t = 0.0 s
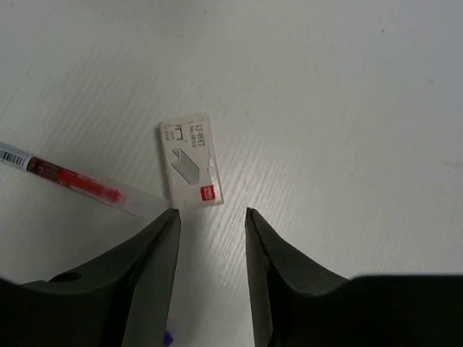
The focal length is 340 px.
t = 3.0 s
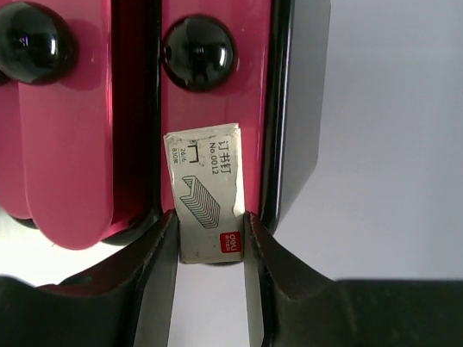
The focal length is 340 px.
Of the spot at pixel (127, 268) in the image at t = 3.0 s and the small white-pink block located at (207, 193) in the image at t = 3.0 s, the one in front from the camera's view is the spot at pixel (127, 268) in the image at t = 3.0 s.
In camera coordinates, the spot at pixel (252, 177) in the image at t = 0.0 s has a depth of 22.2 centimetres.
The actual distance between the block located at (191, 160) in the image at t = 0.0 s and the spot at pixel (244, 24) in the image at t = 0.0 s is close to 10.6 centimetres.
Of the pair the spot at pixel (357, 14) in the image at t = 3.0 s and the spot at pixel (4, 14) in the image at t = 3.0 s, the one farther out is the spot at pixel (357, 14) in the image at t = 3.0 s.
